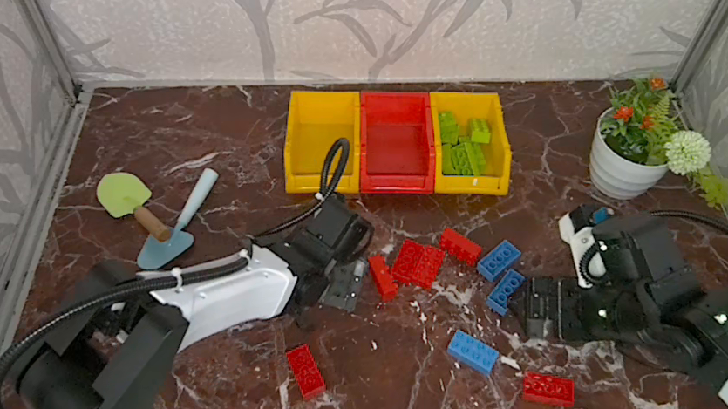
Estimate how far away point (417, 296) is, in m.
0.954
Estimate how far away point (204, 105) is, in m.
1.211
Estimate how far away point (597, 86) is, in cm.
124.8
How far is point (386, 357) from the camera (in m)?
0.899
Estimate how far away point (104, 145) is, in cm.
114.3
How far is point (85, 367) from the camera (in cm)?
48.9
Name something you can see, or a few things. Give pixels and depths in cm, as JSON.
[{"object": "red lego", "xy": [302, 362], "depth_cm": 87.3}, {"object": "blue lego", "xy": [472, 351], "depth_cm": 88.6}, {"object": "red middle bin", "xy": [397, 131], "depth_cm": 119.4}, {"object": "red lego", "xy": [455, 243], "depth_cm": 98.6}, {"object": "red lego", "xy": [417, 263], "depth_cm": 96.8}, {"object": "green toy spade", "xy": [119, 193], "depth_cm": 107.4}]
